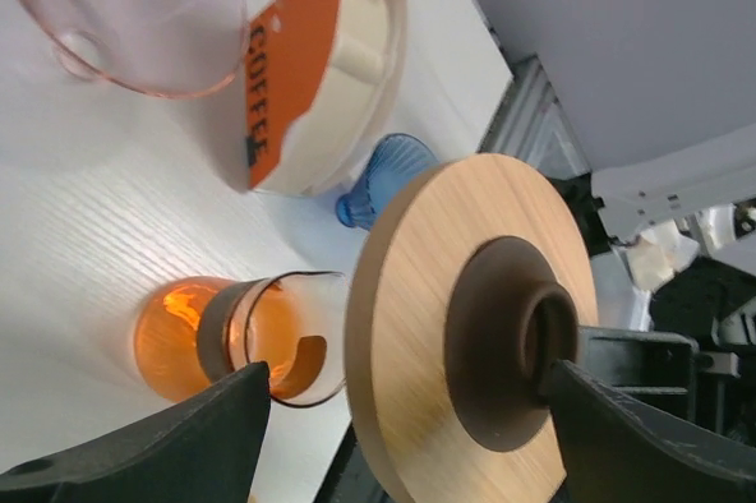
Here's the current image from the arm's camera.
Q1. From fingertips to the tan wooden disc located at <473, 490>, what's the distance?
A1. It measures 4.0 centimeters.

